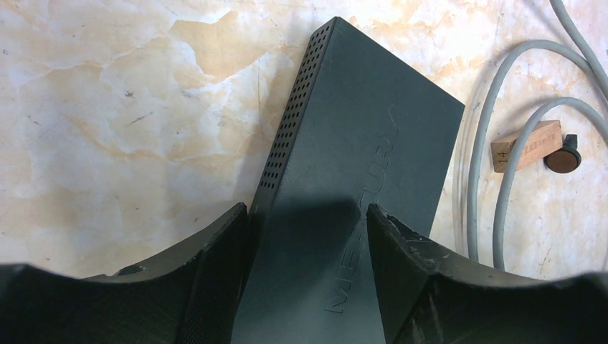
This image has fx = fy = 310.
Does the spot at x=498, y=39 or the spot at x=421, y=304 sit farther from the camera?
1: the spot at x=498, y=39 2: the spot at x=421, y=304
1
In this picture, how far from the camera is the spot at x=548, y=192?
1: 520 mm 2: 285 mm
2
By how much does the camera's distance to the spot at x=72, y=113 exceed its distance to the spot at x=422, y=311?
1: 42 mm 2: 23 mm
1
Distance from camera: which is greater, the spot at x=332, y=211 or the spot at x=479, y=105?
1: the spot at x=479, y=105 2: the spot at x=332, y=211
1
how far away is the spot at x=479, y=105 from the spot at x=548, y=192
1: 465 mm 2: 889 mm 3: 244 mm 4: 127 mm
4
